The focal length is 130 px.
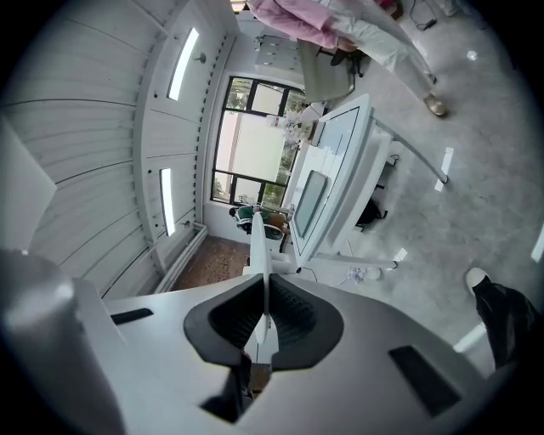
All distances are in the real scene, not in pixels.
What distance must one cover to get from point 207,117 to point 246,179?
191.7 centimetres

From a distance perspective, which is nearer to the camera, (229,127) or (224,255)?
(229,127)

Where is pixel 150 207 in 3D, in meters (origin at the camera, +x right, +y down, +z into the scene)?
(-1.937, -0.093, 1.632)

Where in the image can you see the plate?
[257,247]

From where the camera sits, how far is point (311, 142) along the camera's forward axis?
0.731 meters

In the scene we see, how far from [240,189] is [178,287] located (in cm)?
301.2

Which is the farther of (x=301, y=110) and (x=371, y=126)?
(x=301, y=110)

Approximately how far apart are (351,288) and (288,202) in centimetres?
273.7

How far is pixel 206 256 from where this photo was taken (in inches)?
130.16

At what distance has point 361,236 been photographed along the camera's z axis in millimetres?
1160

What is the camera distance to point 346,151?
0.413 m

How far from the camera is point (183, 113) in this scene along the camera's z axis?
6.046 ft

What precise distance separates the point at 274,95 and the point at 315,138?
10.587ft

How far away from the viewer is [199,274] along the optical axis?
9.042 feet

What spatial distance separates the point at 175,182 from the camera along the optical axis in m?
2.382

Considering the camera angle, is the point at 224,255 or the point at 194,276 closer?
the point at 194,276

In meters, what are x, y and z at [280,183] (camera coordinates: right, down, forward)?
(0.317, -0.843, 3.586)

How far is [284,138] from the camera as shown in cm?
307.7
